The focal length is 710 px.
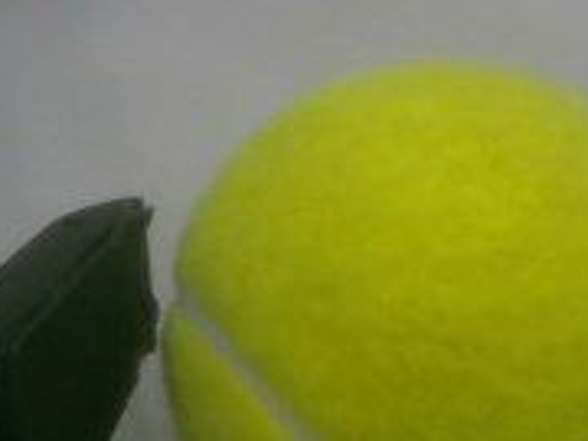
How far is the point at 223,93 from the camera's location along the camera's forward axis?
159 millimetres

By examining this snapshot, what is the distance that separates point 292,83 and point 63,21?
0.059m

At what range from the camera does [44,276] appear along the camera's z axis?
74 mm

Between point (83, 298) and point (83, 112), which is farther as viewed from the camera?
point (83, 112)

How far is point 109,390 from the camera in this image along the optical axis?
81 millimetres

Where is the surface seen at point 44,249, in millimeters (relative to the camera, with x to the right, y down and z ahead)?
(-27, 3, 81)

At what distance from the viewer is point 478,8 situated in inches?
6.80

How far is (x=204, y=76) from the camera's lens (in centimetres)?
16.2

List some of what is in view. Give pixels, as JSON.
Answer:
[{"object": "ball", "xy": [445, 321]}]

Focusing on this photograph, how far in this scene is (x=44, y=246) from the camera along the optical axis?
82mm

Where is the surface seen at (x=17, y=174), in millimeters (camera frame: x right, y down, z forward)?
(-55, -9, 148)

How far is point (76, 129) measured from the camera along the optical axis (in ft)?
0.506

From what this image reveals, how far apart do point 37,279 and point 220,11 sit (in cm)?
11.6

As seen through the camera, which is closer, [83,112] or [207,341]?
[207,341]

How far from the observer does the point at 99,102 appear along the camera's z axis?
158 mm

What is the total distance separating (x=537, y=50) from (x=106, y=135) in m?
0.101

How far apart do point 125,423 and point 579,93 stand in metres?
0.117
